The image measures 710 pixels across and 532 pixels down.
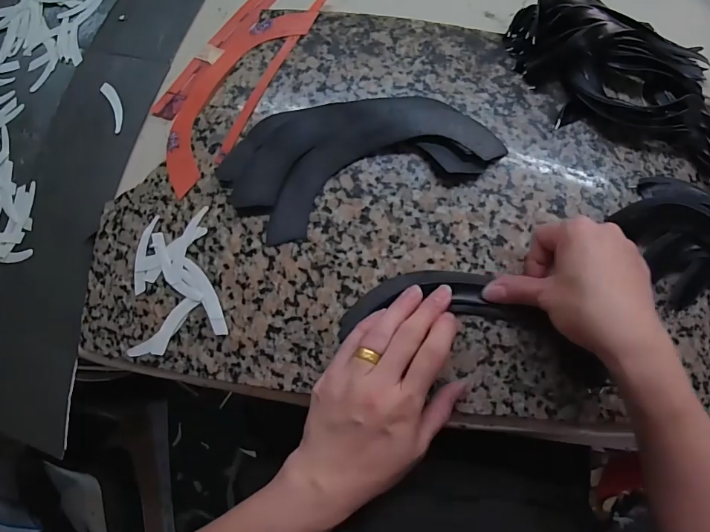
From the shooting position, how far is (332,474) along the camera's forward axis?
0.922 feet

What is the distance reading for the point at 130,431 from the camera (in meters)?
0.808

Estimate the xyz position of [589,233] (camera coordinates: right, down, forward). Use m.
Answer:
(0.150, -0.023, 0.267)

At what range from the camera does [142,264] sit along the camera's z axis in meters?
0.371

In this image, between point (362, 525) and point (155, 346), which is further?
point (155, 346)

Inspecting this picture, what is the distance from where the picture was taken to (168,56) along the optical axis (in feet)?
1.390

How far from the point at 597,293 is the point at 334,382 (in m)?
0.182

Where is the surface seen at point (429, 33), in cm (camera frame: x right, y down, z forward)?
(5.8, -22.0, 38.8)

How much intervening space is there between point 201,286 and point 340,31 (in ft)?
0.850

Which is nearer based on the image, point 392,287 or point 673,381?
point 673,381

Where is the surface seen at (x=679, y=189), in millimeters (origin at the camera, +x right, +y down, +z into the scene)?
(272, -72, 317)

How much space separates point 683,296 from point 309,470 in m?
0.340

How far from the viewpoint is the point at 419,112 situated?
1.179 feet

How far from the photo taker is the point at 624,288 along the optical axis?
247mm

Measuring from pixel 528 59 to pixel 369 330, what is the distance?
0.905 feet

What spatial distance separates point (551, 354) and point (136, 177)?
409 millimetres

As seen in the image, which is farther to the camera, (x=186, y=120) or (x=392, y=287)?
(x=186, y=120)

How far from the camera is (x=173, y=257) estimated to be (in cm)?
36.9

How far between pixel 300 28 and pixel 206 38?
110 mm

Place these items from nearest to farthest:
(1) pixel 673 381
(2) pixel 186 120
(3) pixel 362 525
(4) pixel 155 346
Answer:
(1) pixel 673 381
(3) pixel 362 525
(4) pixel 155 346
(2) pixel 186 120

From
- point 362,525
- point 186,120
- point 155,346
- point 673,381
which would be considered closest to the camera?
point 673,381

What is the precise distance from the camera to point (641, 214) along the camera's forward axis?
322 millimetres

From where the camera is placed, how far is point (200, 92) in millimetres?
400
